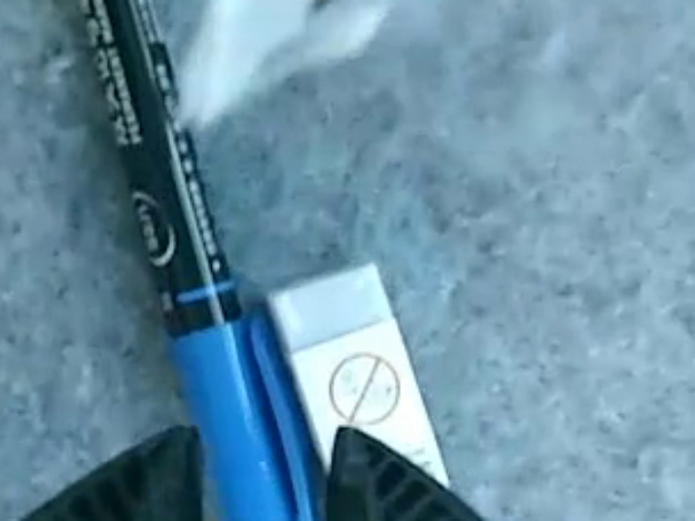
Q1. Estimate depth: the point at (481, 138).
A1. 16.1 centimetres.

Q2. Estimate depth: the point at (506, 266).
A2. 16.1 centimetres.

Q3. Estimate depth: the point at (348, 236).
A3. 15.7 centimetres.

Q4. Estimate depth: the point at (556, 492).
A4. 16.3 centimetres.

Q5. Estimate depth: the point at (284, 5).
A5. 15.5 centimetres.

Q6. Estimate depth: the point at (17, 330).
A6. 14.8 centimetres.

